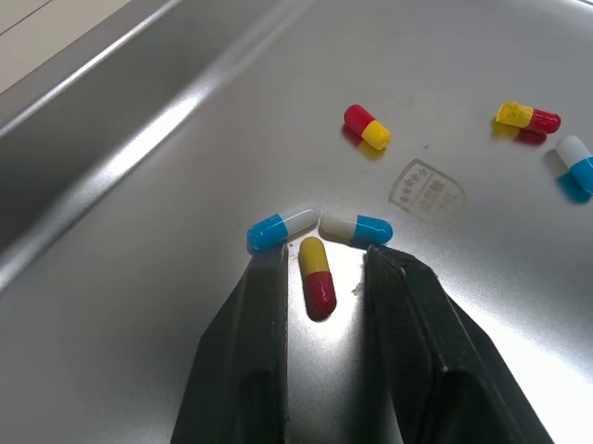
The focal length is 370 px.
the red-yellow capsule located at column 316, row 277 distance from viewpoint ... 9.8 centimeters
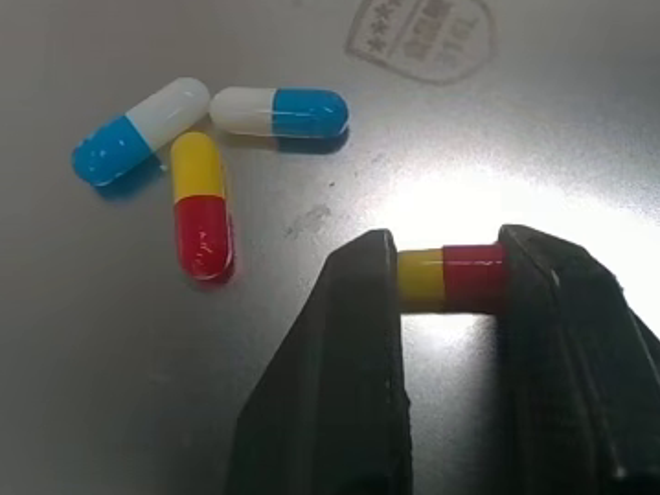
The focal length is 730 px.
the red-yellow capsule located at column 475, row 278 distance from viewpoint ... 9.9 centimeters
